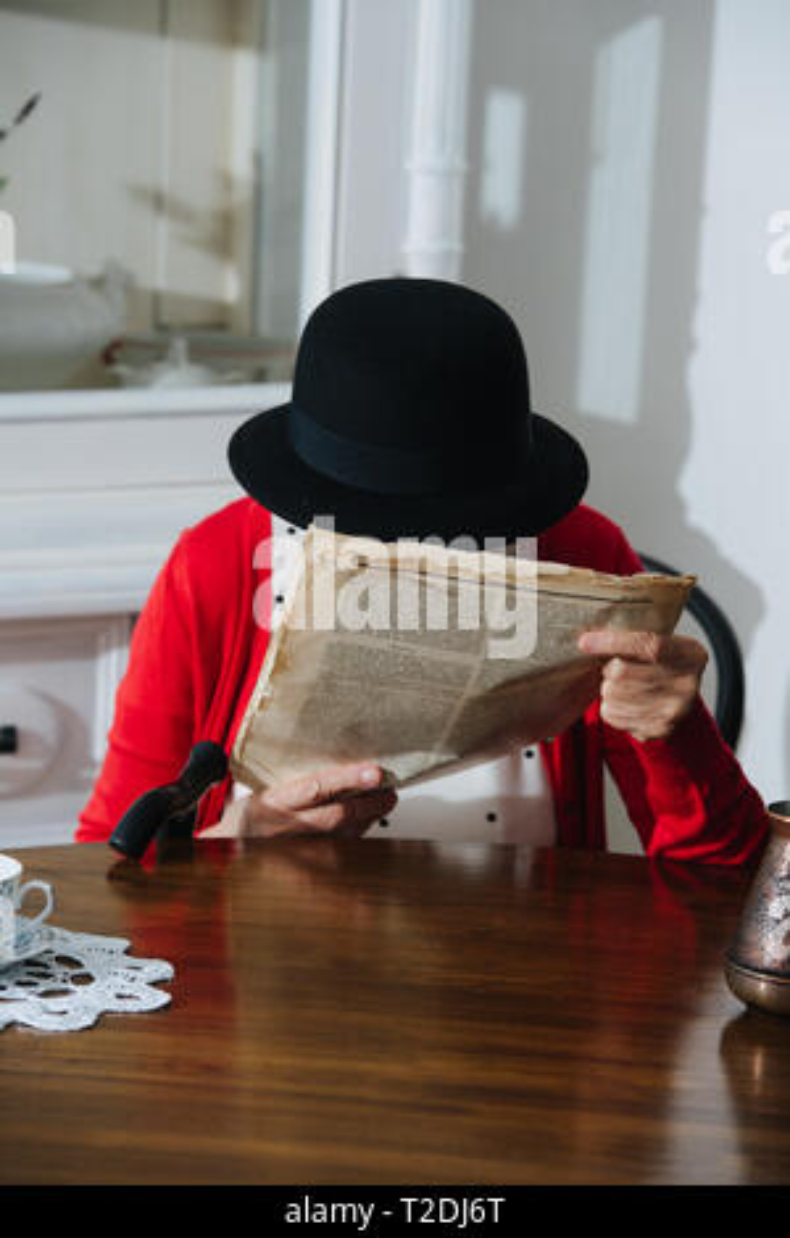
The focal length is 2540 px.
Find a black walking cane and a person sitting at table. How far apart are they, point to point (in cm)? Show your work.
Black walking cane: pixel (169, 804), depth ≈ 199.4 cm
Person sitting at table: pixel (393, 478), depth ≈ 202.5 cm
Difference across the image ≈ 31.3 cm
Depth difference = 202.5 - 199.4 = 3.1 cm
Distance = √(difference across the image² + depth difference²) = √(31.3² + 3.1²) = 31.5 cm
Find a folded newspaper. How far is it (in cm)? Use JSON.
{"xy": [433, 654], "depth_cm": 194.0}
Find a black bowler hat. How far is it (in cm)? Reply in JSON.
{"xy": [412, 422], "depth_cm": 201.8}
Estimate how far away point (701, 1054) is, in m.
1.72
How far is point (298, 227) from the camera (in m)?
2.93
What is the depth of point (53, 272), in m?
2.86
